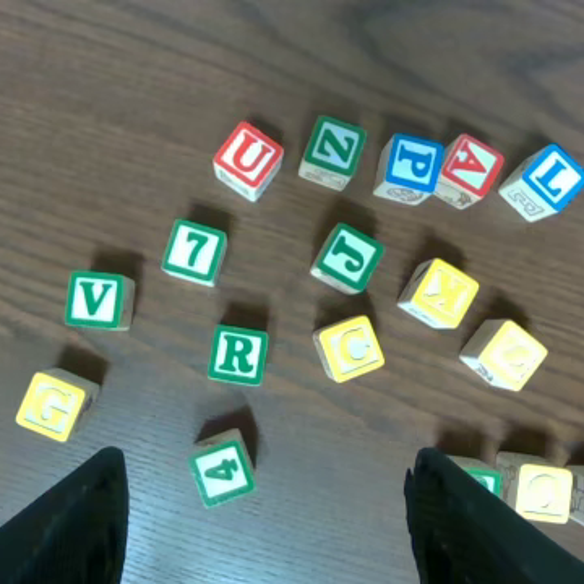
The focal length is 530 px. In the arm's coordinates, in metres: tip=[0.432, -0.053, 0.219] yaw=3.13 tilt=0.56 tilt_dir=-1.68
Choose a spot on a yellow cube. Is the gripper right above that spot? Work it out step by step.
Yellow cube: pixel (347, 343)
Where the gripper would land: (240, 389)
Error right in the picture: about 0.059 m
Error up in the picture: about 0.025 m
Picture right, in the arm's axes = (cos(yaw), sin(yaw)) = (cos(3.13), sin(3.13)) = (-1.000, 0.012)
Picture up, in the arm's axes = (-sin(yaw), cos(yaw)) = (-0.012, -1.000)
Move = error right * picture right + error up * picture up = 0.059 * (-1.000, 0.012) + 0.025 * (-0.012, -1.000) = (-0.059, -0.024) m
Target = tip + move = (0.432, -0.053) + (-0.059, -0.024) = (0.373, -0.077) m
Length of the move = sqrt((-0.059)^2 + (-0.024)^2) = 0.064 m
Lined up (within 0.02 m)? 0.064 >= 0.02, so no
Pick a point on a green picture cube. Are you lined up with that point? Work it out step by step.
Green picture cube: pixel (236, 357)
Where the gripper would land: (240, 389)
Error right in the picture: about -0.002 m
Error up in the picture: about 0.017 m
Picture right, in the arm's axes = (cos(yaw), sin(yaw)) = (cos(3.13), sin(3.13)) = (-1.000, 0.012)
Picture up, in the arm's axes = (-sin(yaw), cos(yaw)) = (-0.012, -1.000)
Move = error right * picture right + error up * picture up = -0.002 * (-1.000, 0.012) + 0.017 * (-0.012, -1.000) = (0.002, -0.017) m
Target = tip + move = (0.432, -0.053) + (0.002, -0.017) = (0.434, -0.070) m
Length of the move = sqrt(0.002^2 + (-0.017)^2) = 0.017 m
Lined up (within 0.02 m)? 0.017 < 0.02, so yes
